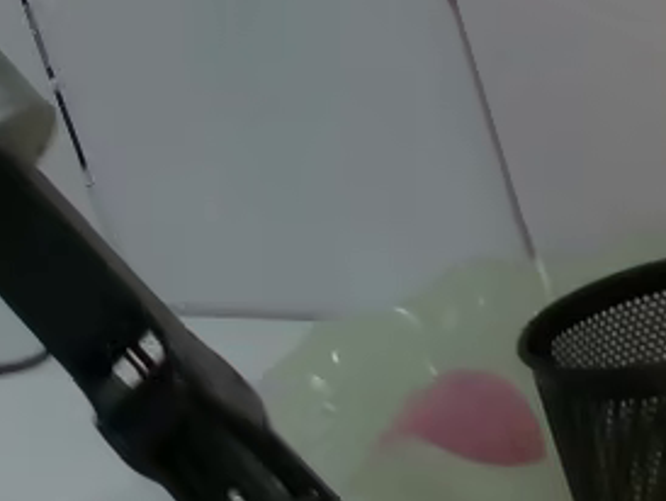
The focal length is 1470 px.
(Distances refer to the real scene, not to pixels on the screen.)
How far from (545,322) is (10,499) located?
411 mm

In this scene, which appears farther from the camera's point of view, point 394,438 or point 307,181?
point 307,181

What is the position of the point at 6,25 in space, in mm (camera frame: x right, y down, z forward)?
(-222, -153, 983)

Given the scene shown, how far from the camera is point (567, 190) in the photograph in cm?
69.8

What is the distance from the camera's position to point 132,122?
951 mm

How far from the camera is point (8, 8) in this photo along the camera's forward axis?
38.75 inches

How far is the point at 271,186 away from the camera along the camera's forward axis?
86.7 cm

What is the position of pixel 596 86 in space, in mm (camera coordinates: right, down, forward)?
(116, -73, 662)

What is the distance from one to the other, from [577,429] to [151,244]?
2.110ft

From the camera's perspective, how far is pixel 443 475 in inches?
20.20

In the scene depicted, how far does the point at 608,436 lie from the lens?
371 mm

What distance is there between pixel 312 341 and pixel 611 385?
0.293 meters

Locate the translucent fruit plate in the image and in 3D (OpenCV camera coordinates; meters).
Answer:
[438, 392], at (0.038, 0.051, 0.542)

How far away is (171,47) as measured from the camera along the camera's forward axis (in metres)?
0.886

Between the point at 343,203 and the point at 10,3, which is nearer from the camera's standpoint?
the point at 343,203

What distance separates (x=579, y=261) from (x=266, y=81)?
10.09 inches

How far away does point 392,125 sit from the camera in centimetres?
76.9

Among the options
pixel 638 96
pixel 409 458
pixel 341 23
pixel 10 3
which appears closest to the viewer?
pixel 409 458
